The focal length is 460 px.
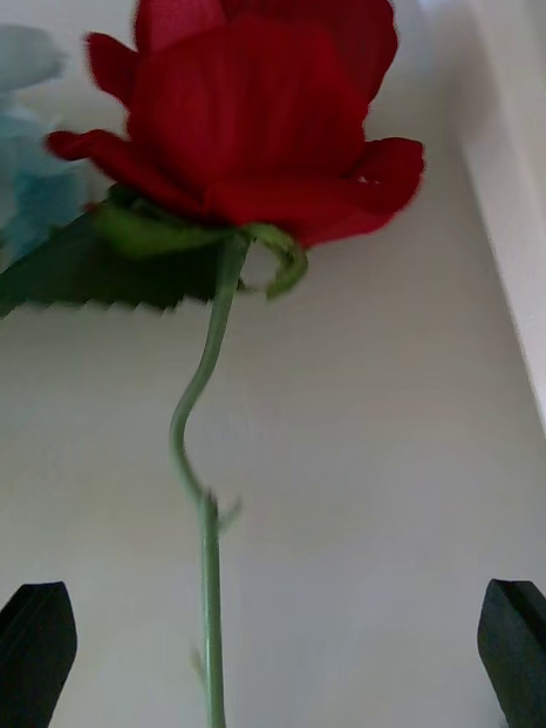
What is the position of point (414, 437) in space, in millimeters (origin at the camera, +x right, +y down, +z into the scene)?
(48, 25, 158)

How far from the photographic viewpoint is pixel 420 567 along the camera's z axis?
0.160 m

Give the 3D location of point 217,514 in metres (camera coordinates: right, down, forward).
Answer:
(-0.020, 0.054, 0.163)

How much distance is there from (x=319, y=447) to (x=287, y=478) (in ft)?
0.052

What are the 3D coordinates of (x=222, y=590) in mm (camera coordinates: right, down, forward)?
(-18, 82, 164)

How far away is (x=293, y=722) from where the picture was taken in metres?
0.166

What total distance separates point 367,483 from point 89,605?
0.366 feet

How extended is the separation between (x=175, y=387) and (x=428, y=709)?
14.7 centimetres

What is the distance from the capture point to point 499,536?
0.158 m

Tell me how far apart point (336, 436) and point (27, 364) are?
11.3cm

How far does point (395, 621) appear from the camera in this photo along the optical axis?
0.531 feet

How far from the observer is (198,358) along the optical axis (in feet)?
0.526

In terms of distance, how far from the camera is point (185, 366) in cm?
16.1

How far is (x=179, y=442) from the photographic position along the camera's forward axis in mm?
162

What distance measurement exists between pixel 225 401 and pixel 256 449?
0.78 inches

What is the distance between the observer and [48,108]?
163 millimetres

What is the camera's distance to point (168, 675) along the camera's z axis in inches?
6.58

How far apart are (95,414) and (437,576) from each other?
0.133 metres
